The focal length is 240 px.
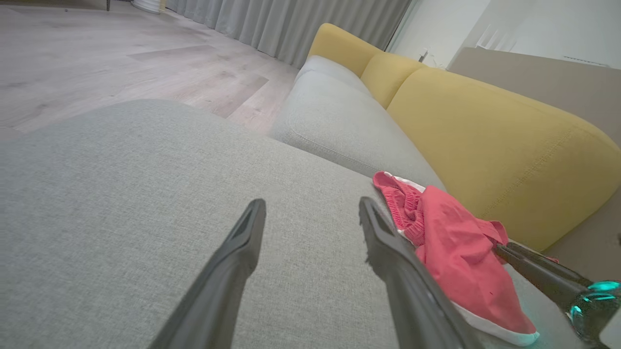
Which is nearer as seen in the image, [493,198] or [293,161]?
[293,161]

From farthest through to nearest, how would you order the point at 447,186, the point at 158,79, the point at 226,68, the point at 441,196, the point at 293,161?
1. the point at 226,68
2. the point at 158,79
3. the point at 447,186
4. the point at 293,161
5. the point at 441,196

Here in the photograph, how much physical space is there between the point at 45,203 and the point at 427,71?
1.546 m

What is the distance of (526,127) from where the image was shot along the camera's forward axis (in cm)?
61.4

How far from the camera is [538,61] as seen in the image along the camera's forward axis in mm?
984

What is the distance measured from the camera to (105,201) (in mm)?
192

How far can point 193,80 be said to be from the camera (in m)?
1.451

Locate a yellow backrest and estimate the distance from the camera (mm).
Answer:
(485, 135), 722 mm

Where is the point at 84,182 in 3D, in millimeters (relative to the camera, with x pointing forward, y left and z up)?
(200, 198, 3)

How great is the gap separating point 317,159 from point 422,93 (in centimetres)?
102.8

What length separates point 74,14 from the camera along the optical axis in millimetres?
1535

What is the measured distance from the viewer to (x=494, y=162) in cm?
65.7

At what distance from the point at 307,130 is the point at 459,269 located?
1.527 feet

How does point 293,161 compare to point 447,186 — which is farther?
point 447,186

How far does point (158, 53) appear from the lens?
1590mm

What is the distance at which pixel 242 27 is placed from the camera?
3178 mm

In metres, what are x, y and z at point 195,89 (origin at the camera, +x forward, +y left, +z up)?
(1.348, 0.662, 0.550)

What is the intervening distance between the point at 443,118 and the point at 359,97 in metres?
0.440
